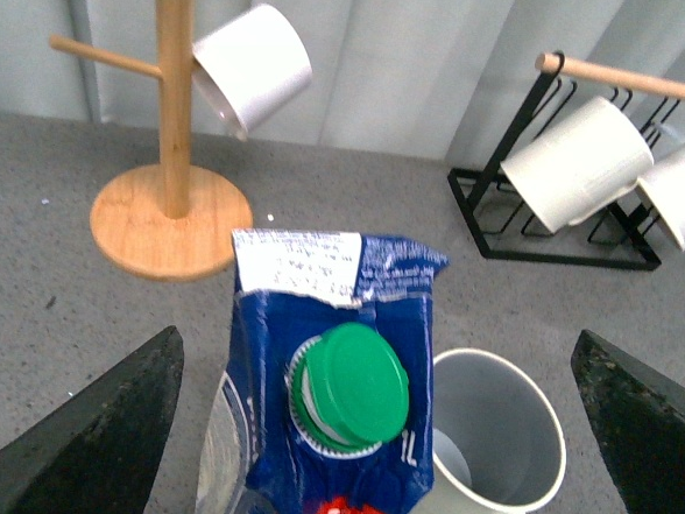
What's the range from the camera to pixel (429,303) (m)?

Roughly 0.132m.

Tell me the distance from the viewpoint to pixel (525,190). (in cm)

Maybe 40.5cm.

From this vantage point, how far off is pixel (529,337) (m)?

I'd estimate 0.418m.

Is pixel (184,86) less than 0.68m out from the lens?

yes

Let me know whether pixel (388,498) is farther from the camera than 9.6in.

no

